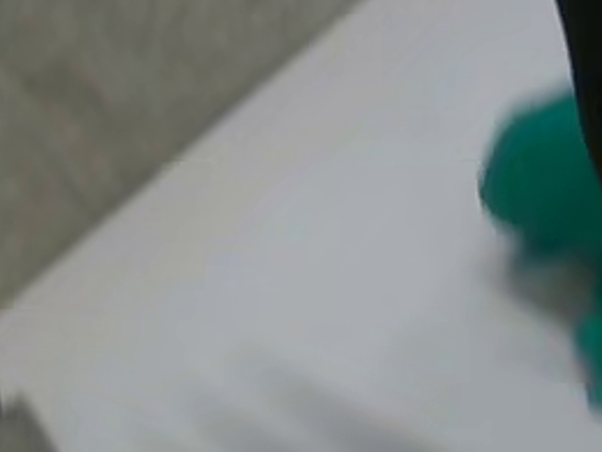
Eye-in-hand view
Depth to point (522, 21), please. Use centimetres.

53.0 centimetres

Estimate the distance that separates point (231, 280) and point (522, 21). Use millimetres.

224 millimetres

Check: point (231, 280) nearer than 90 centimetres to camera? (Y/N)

Y

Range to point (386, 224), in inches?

17.0 inches

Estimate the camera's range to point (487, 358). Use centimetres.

32.3 centimetres

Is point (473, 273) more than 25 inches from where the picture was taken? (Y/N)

N

